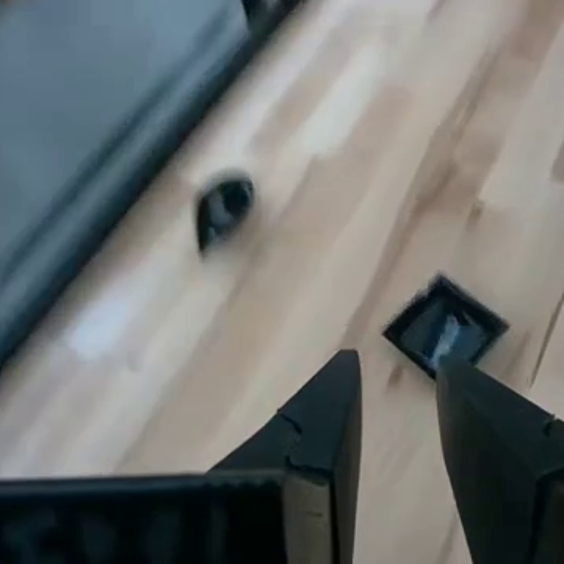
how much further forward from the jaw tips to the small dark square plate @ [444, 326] Approximately 0.224 meters.
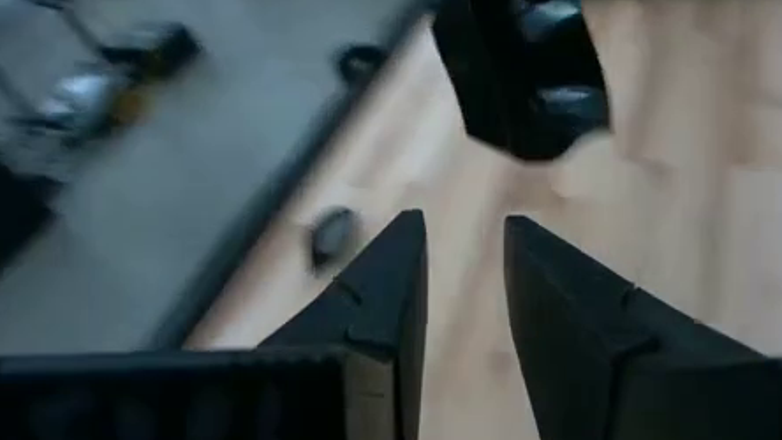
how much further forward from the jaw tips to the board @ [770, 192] Approximately 0.282 meters.
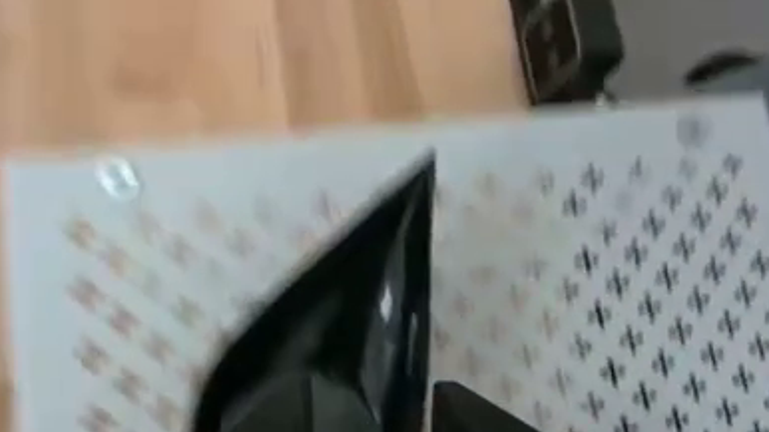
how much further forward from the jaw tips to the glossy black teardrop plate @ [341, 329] Approximately 0.036 meters.
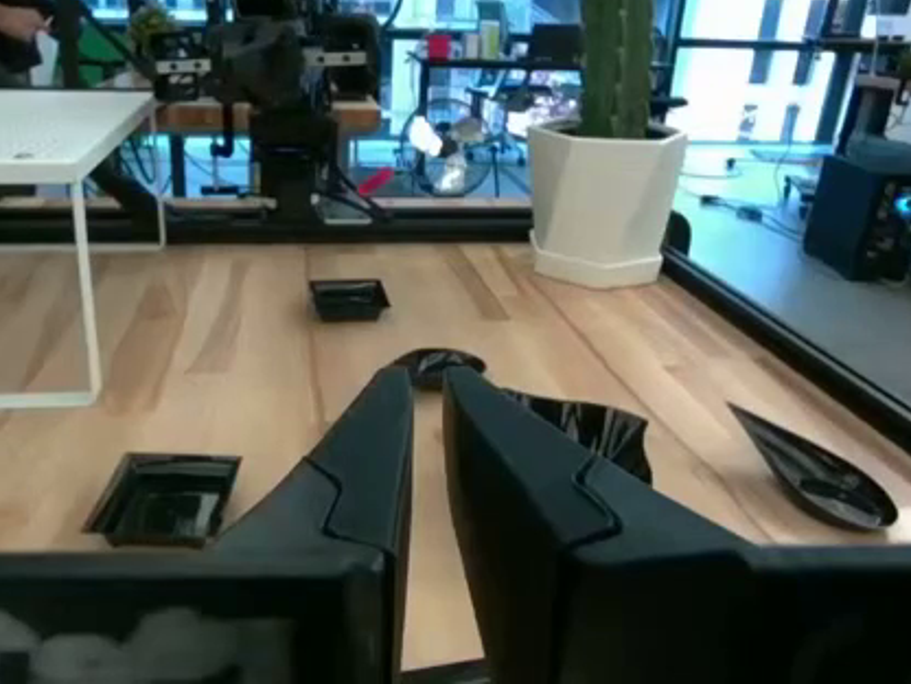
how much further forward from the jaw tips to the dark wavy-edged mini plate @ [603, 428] Approximately 0.258 meters.
